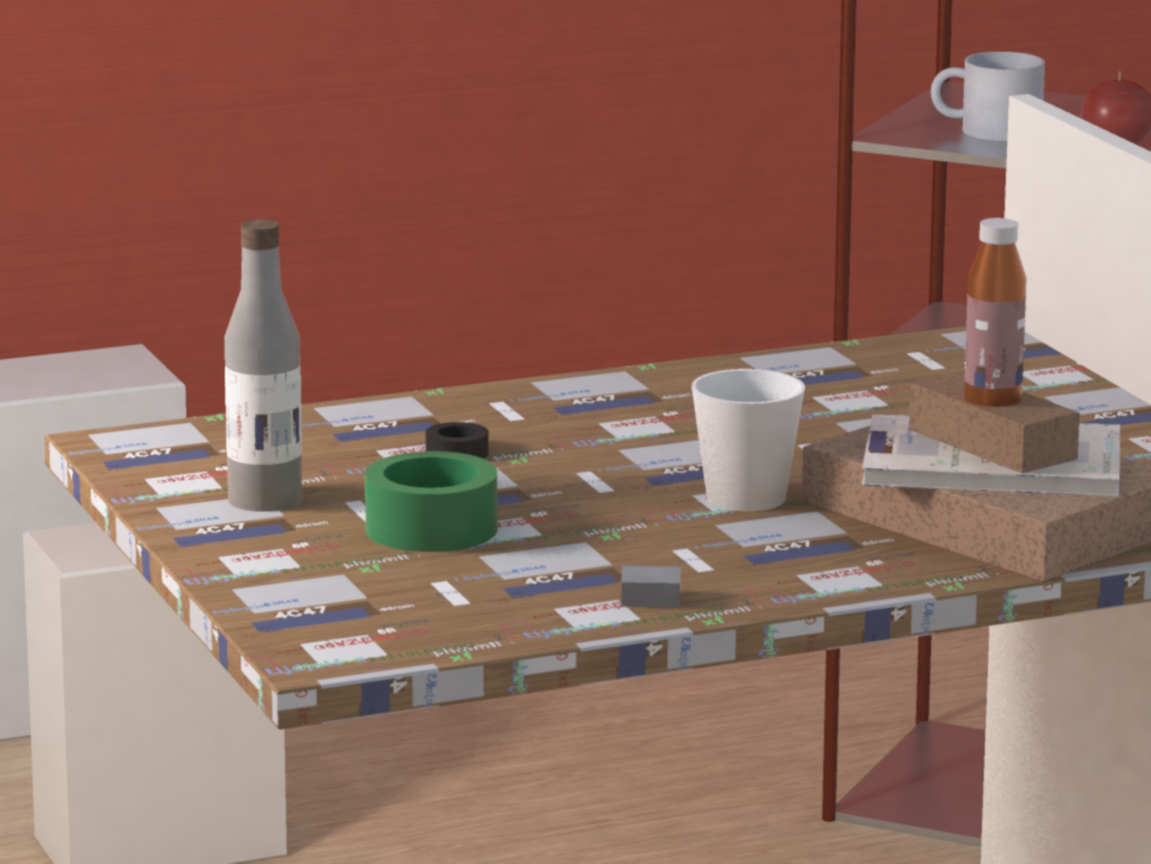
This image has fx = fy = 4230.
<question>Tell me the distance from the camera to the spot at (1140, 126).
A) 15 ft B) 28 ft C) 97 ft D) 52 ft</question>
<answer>A)</answer>
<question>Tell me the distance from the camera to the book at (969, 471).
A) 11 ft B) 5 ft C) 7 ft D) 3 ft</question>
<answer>A)</answer>
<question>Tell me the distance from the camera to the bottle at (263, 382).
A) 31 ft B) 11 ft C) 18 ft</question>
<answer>B)</answer>
